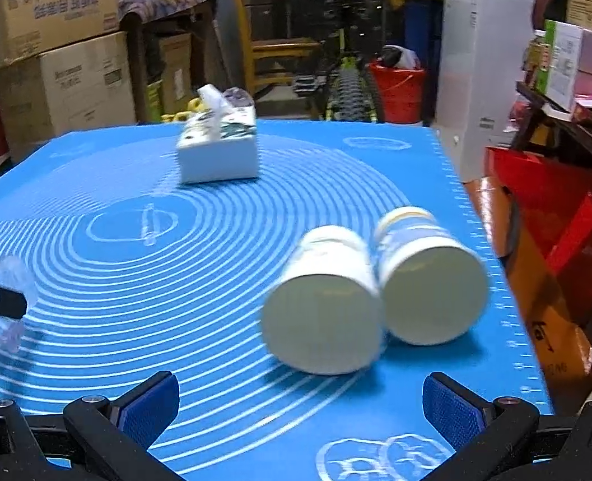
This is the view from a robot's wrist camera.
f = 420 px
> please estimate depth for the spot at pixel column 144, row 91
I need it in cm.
135.7 cm
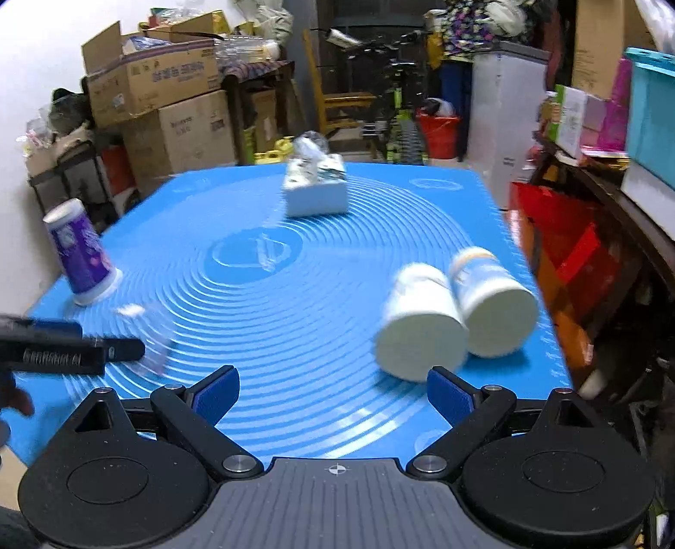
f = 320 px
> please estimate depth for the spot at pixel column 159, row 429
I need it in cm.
7.7 cm
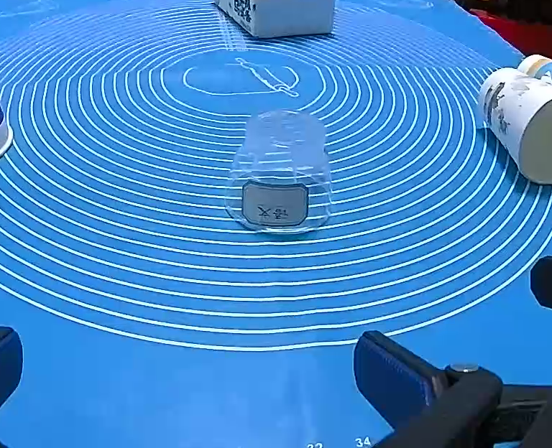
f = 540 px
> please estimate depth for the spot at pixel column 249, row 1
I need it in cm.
48.4 cm
